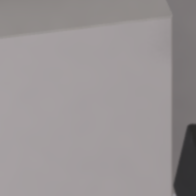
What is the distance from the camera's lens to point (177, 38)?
276 millimetres

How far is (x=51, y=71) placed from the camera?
224 mm

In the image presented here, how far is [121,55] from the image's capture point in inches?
8.71

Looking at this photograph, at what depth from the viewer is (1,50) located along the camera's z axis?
214 millimetres
